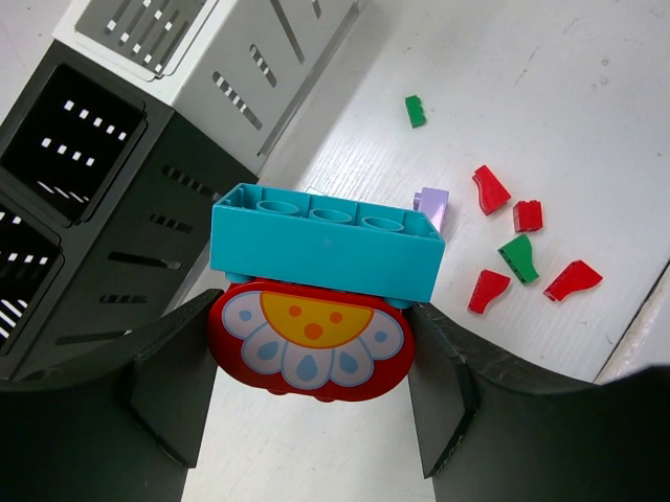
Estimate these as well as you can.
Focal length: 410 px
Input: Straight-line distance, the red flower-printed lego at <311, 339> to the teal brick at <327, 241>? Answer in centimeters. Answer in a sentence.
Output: I get 3.0 centimetres.
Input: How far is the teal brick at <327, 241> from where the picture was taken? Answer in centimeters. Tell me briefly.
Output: Approximately 11.2 centimetres.
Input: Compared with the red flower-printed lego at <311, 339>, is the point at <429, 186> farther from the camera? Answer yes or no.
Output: Yes
